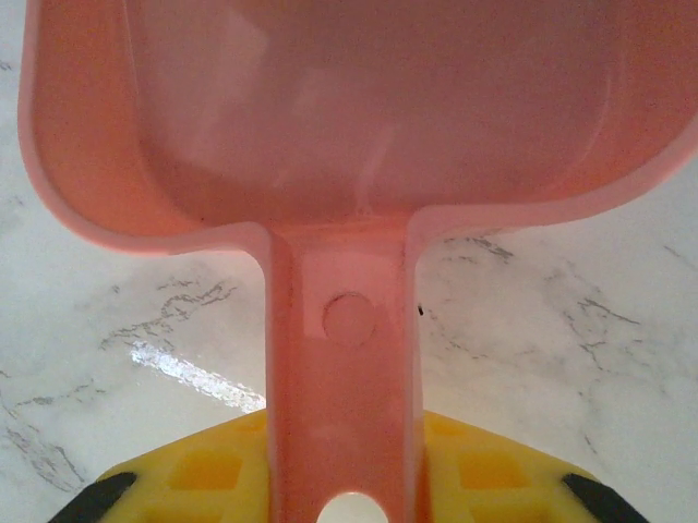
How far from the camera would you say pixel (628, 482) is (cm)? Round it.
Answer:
The depth is 10cm.
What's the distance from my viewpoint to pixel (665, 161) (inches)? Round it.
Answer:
Roughly 3in.
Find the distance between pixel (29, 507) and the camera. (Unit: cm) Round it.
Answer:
Approximately 13cm.
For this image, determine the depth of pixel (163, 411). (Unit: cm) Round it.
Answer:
Depth: 12cm.
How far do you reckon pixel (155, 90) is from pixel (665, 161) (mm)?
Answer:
It's about 118mm.
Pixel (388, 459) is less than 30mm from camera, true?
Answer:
No
